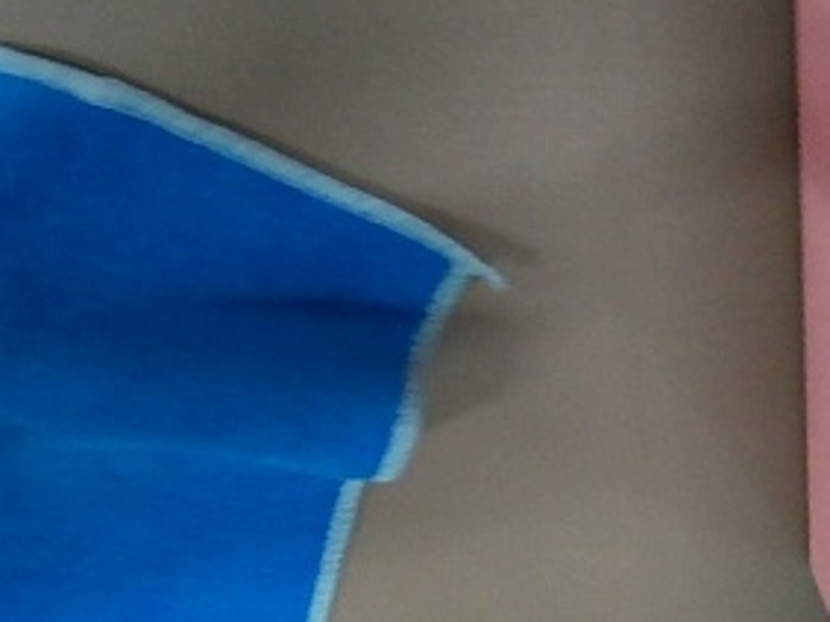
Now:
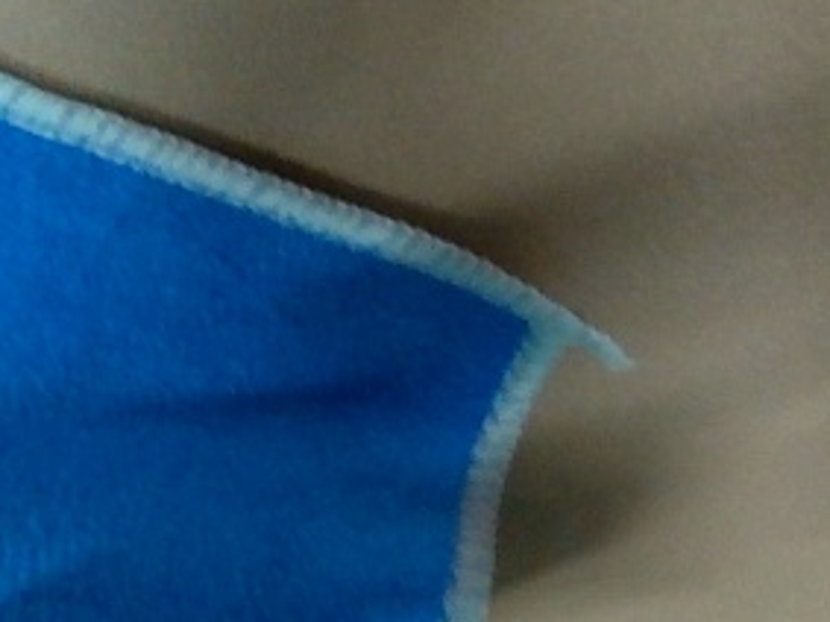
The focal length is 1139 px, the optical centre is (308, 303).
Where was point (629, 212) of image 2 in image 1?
[509, 203]
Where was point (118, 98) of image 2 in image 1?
[232, 121]
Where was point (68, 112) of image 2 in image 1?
[202, 127]
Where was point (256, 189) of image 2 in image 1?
[303, 176]
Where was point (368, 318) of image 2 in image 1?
[359, 255]
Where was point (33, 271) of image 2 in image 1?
[170, 216]
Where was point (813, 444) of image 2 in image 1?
[608, 344]
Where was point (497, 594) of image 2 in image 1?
[420, 431]
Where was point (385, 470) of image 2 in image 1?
[363, 344]
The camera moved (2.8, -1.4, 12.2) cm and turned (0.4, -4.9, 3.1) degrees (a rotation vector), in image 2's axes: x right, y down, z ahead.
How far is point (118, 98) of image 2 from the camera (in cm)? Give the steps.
In image 1: (232, 121)
Lens distortion: small
Without the rotation = (232, 121) rotated by (-0.4, 4.9, -3.1) degrees = (320, 131)
Shift in x = 320 - 118 = 202 px
Pixels from centre = 320 - 308 = 12 px
Depth = (focal length * move right - pixels from centre * move ahead) / shift = (1139 * 2.8 - 12 * 12.2) / 202 = (3189.2 - 146.4) / 202 = 3042.8 / 202 = 15.1 cm
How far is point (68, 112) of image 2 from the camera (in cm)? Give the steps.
In image 1: (202, 127)
Lens distortion: small
Without the rotation = (202, 127) rotated by (-0.4, 4.9, -3.1) degrees = (291, 139)
Shift in x = 291 - 68 = 223 px
Pixels from centre = 291 - 308 = -17 px
Depth = (focal length * move right - pixels from centre * move ahead) / shift = (1139 * 2.8 - (-17) * 12.2) / 223 = (3189.2 - (-207.4)) / 223 = 3396.6 / 223 = 15.2 cm
